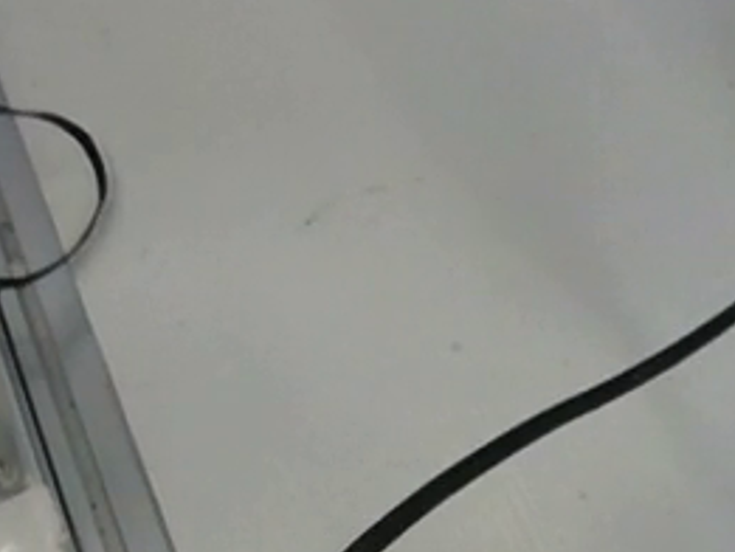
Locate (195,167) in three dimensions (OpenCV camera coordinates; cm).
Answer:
(-8.6, -5.3, 55.7)

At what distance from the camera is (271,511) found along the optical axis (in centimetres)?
45.7

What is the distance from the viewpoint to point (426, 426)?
47.3cm

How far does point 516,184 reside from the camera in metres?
0.54

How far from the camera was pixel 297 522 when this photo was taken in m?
0.45

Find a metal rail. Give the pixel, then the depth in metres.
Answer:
(71,454), 0.477 metres

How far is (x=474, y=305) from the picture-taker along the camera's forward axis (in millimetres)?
503

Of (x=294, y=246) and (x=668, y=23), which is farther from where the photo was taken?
(x=668, y=23)

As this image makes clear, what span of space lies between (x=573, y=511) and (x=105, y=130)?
303 millimetres

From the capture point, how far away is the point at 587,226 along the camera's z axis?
0.52 m

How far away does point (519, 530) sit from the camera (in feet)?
1.46

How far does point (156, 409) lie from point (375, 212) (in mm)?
140

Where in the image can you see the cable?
(606, 398)

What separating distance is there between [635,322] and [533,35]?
0.557ft

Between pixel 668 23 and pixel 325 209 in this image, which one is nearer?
pixel 325 209

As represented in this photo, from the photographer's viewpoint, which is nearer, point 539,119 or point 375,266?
point 375,266

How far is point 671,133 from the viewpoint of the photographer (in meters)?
0.55

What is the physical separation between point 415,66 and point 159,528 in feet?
0.88

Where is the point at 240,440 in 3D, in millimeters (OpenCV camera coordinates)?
(-55, 72, 475)
